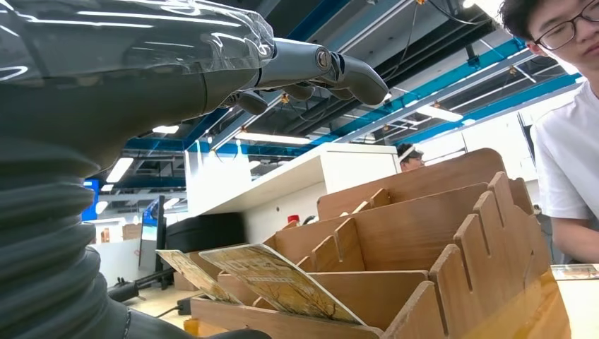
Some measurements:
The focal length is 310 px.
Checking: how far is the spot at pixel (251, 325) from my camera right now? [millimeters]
I'd estimate 159 mm.
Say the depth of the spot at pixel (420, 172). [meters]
0.23 m, roughly.
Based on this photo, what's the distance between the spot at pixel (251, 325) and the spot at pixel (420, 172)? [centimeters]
roughly 16 cm
